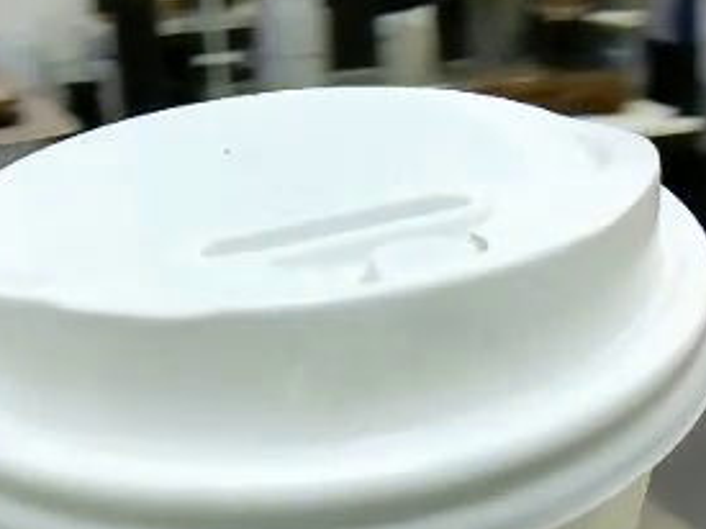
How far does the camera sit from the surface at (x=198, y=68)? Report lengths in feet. 16.5 feet
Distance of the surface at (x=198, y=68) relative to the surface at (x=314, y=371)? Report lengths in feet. 16.9 feet
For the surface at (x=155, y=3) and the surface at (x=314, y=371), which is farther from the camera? the surface at (x=155, y=3)
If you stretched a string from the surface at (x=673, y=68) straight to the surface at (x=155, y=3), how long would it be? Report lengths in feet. 8.2 feet
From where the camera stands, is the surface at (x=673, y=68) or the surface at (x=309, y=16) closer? the surface at (x=673, y=68)
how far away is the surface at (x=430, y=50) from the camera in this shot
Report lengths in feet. 13.9 feet
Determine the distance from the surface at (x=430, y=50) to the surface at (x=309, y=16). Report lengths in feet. 2.9 feet
